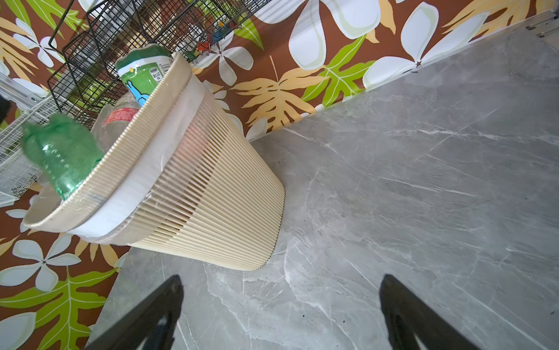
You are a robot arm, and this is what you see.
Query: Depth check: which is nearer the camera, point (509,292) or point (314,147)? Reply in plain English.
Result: Should be point (509,292).
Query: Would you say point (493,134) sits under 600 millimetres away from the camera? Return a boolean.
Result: True
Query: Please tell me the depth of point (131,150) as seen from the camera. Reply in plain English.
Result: Maybe 178 millimetres.
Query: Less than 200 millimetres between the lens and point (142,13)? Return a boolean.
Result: False
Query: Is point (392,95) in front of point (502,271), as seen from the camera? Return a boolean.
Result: False
